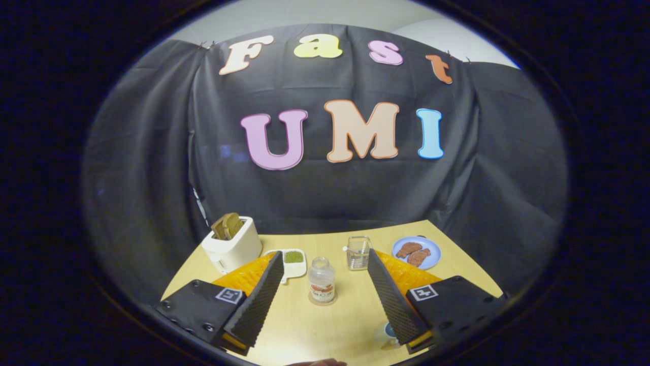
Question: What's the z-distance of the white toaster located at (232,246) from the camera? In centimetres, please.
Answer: It's 37.7 cm away.

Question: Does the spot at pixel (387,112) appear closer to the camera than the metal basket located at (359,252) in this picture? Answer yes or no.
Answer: no

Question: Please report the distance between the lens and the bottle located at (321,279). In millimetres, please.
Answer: That's 307 mm.

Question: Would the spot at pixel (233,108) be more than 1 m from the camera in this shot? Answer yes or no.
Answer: no

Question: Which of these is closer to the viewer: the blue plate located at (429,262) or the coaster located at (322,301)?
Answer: The coaster, I think.

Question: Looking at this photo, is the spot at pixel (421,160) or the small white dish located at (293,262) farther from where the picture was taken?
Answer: The spot at pixel (421,160).

